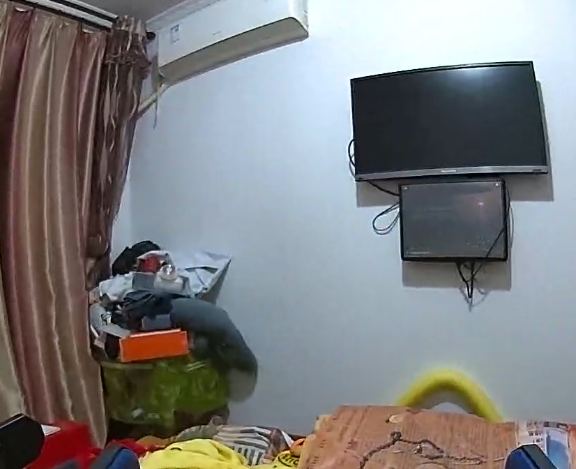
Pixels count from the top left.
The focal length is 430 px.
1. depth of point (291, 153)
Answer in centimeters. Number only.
184.9
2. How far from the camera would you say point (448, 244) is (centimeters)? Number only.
144.0
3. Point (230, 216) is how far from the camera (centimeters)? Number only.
199.0
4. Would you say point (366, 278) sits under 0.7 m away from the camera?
No
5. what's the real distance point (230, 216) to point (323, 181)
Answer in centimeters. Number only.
48.5
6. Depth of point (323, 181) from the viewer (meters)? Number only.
1.771
